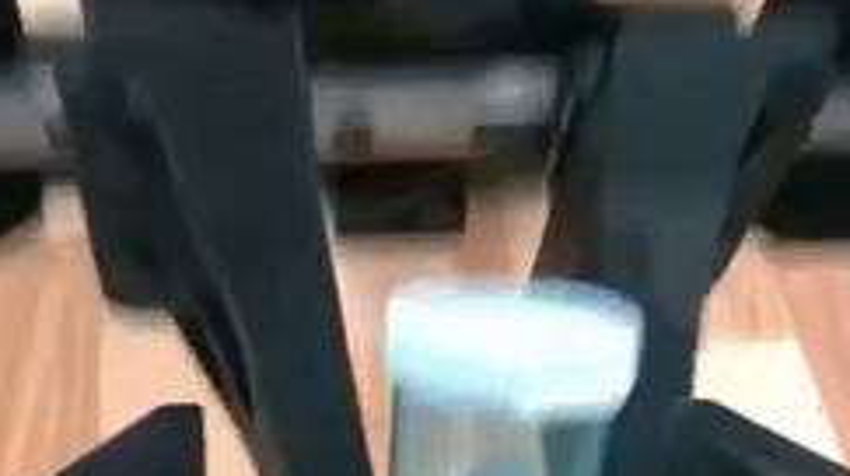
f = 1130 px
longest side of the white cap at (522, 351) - 2.5 cm.
